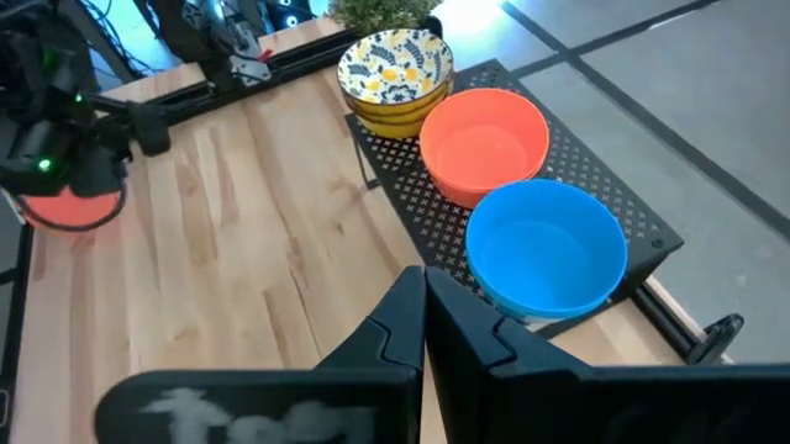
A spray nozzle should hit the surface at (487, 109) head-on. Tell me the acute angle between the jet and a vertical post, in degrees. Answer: Approx. 79°
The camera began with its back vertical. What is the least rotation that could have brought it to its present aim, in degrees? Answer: Approx. 56°
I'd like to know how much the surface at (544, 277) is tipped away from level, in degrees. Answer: Approx. 4°
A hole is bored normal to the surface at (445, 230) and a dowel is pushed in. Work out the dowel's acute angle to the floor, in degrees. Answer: Approx. 89°
